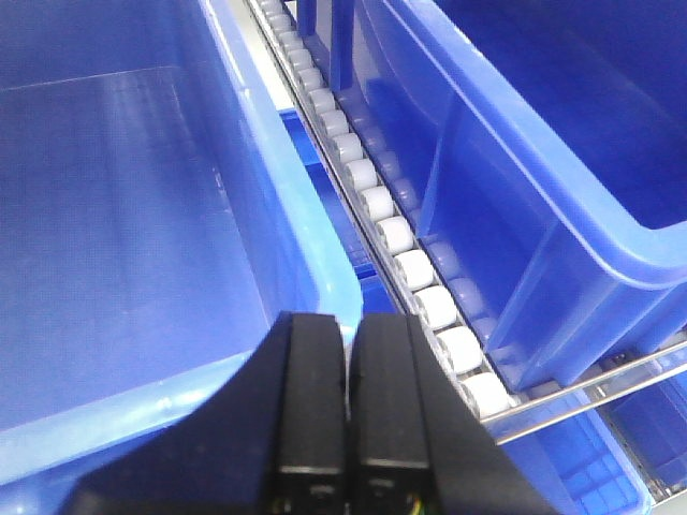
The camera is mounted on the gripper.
(1) Find the distance between the white roller track at [377, 204] and the camera. Round it. Use a full sentence.
Solution: From the viewpoint of this photo, the white roller track at [377, 204] is 0.46 m away.
